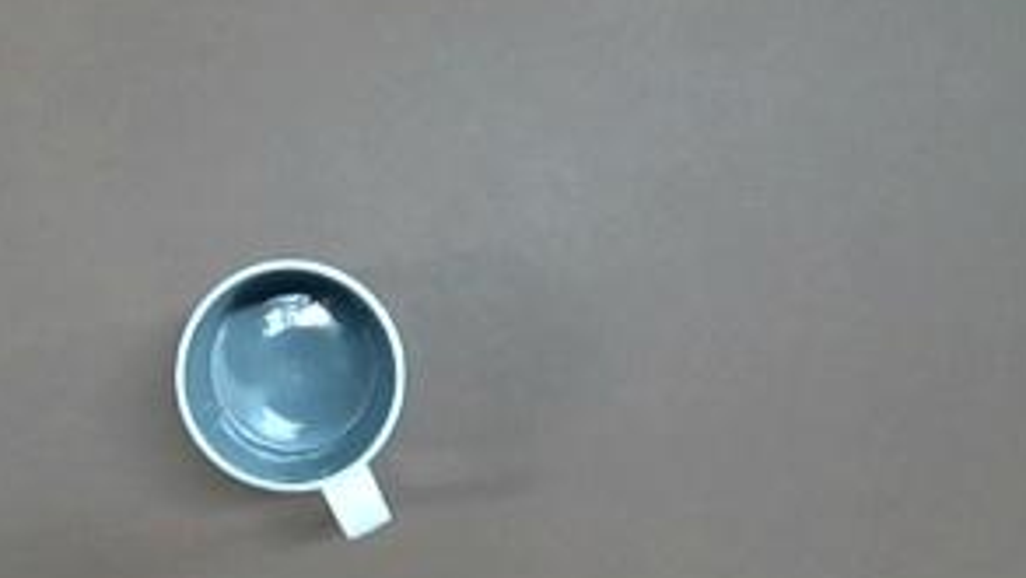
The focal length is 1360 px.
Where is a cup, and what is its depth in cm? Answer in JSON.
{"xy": [292, 376], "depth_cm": 56.6}
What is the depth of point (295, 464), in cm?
54.8
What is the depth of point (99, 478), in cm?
57.7
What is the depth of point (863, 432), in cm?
57.1
